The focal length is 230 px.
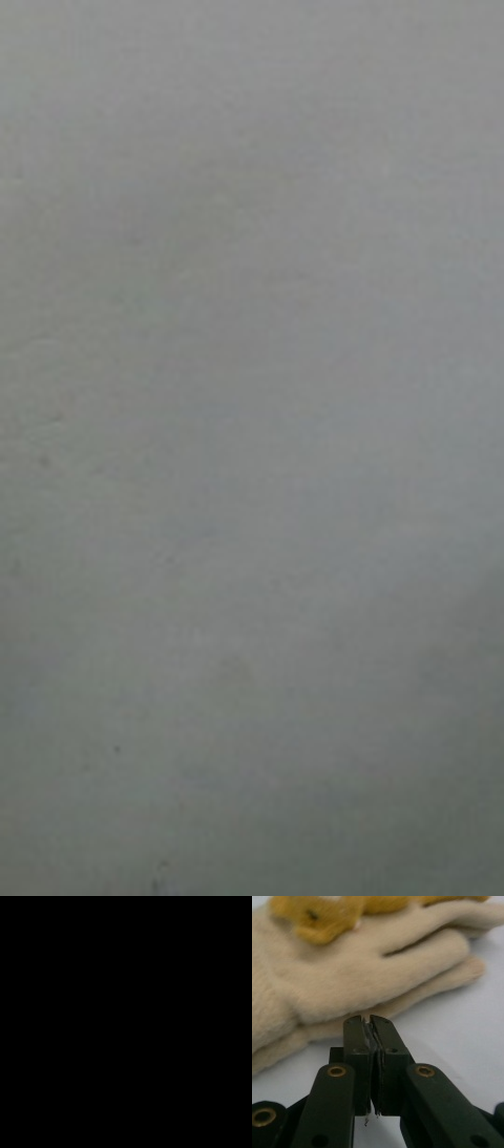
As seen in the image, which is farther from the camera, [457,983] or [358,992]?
[457,983]

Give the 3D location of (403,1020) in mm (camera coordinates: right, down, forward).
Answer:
(14, -1, 131)

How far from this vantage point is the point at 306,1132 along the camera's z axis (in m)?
0.046

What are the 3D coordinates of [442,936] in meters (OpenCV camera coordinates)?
(0.033, -0.044, 0.123)

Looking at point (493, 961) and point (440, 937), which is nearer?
point (440, 937)

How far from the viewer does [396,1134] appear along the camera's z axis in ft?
0.360

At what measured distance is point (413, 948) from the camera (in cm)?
11.4

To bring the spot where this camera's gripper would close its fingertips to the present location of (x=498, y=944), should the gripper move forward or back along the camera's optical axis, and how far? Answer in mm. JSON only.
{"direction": "forward", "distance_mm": 54}

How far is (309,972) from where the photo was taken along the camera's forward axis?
9.3cm

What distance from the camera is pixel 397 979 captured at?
97 mm

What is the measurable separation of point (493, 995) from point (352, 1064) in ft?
0.359

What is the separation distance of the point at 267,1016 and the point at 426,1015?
90mm

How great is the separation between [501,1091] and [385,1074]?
75 millimetres

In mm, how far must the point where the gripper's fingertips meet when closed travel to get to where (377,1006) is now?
15

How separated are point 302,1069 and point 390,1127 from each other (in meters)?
0.051

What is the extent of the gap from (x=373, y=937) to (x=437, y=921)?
3.6 cm

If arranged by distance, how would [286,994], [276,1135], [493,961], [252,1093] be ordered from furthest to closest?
1. [493,961]
2. [252,1093]
3. [286,994]
4. [276,1135]

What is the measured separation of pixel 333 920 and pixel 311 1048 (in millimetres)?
62

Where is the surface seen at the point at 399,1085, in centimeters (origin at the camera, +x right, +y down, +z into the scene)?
(0.7, 2.0, 7.5)

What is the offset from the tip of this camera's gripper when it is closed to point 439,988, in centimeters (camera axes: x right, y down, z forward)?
(3.9, -2.4, 1.4)

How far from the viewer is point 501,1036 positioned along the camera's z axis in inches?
5.26

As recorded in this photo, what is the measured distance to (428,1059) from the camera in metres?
0.126

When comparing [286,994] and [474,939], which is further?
[474,939]

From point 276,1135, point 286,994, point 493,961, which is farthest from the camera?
point 493,961

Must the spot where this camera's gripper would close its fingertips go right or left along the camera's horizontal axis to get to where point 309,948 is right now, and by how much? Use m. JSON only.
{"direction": "left", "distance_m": 0.024}

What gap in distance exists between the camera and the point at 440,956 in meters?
0.109

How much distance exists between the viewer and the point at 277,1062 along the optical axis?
4.64 inches
